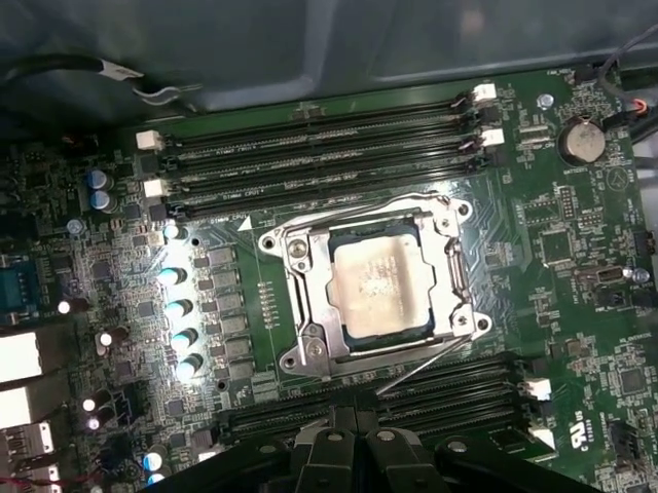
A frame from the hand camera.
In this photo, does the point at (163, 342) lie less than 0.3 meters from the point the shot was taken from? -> yes
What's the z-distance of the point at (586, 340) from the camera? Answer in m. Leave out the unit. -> 0.205
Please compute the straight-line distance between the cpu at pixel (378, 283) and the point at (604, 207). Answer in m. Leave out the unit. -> 0.126
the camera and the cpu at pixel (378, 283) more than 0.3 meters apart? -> no
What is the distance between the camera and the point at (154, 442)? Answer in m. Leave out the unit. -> 0.184
